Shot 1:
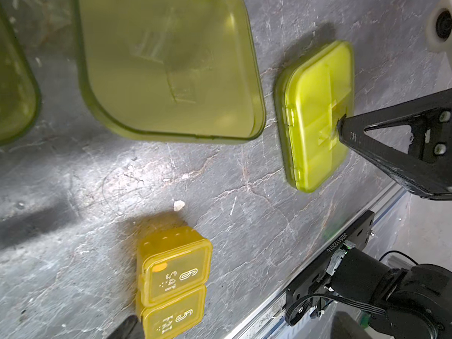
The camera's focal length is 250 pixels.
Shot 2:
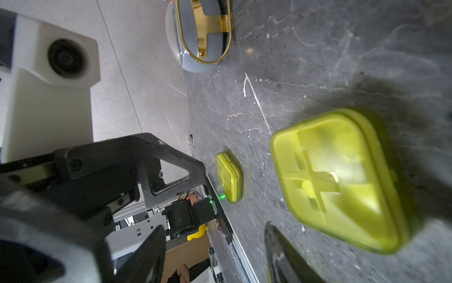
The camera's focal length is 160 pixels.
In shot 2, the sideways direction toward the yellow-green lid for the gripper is right.
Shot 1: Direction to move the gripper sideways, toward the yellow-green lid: right.
